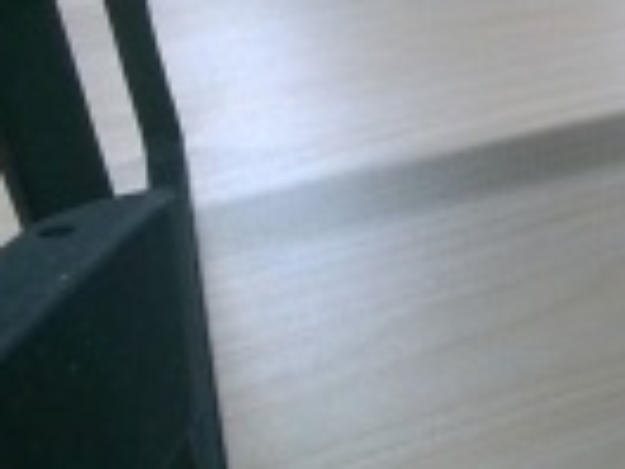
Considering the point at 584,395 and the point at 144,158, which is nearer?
the point at 584,395

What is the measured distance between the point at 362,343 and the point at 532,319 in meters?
0.045

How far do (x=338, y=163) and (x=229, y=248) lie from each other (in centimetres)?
5.3

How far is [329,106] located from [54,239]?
1.012ft

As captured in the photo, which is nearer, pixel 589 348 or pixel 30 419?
pixel 30 419

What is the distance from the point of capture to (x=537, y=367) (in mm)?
255

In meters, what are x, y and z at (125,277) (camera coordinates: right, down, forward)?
(-0.014, 0.003, 0.089)

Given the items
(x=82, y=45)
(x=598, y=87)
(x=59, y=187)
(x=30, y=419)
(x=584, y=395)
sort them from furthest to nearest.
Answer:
1. (x=82, y=45)
2. (x=598, y=87)
3. (x=584, y=395)
4. (x=59, y=187)
5. (x=30, y=419)

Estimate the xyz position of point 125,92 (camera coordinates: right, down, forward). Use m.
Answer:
(-0.071, -0.057, 0.433)

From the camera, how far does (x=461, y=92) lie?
0.387m

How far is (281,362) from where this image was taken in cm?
27.9

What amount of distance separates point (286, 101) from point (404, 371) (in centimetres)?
17.0

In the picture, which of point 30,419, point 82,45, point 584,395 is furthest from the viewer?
point 82,45

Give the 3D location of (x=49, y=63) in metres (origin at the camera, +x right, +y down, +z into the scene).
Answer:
(-0.030, -0.020, 0.130)

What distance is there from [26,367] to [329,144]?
299 millimetres

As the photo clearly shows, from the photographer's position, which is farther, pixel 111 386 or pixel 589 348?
pixel 589 348

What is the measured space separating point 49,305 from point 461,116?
0.305 metres

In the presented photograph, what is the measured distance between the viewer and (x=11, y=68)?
0.424 ft

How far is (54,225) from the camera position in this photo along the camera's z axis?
3.76 inches

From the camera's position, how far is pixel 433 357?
0.266m

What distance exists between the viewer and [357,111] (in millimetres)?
389

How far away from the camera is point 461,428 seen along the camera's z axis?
0.799 ft

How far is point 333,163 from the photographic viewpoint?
1.183ft
